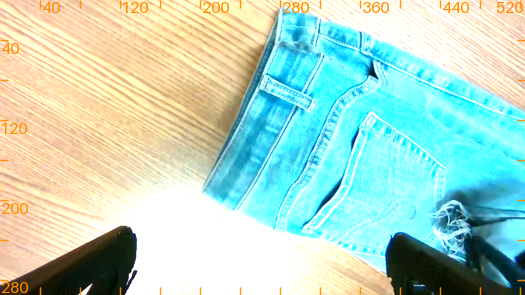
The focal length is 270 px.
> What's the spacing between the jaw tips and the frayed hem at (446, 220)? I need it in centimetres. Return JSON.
{"value_cm": 27.2}
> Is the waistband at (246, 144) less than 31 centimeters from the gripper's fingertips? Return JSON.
{"value": true}
